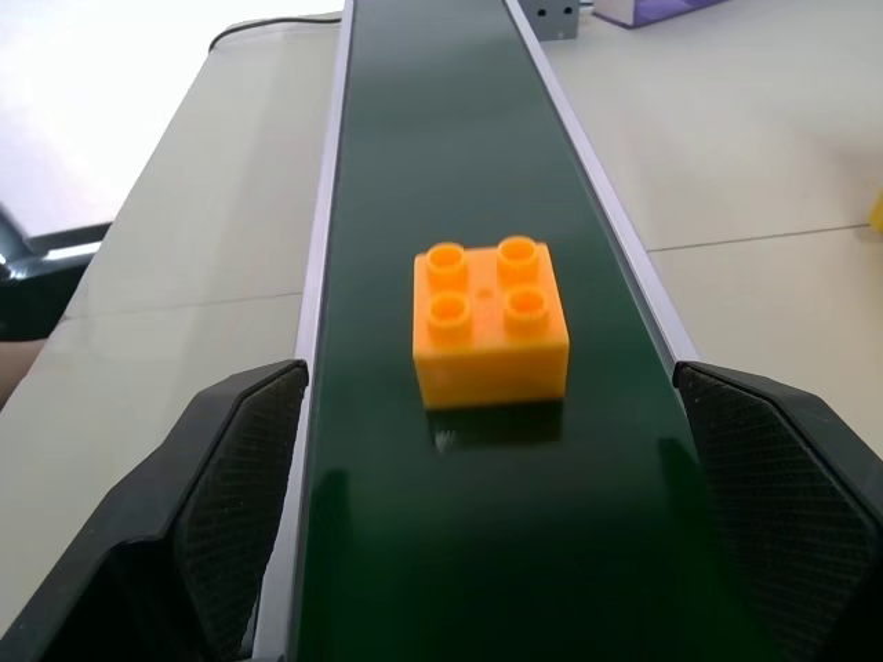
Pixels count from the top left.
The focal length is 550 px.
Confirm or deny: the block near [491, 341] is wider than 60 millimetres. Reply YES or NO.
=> NO
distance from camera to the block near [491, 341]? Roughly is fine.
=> 100 millimetres, roughly.
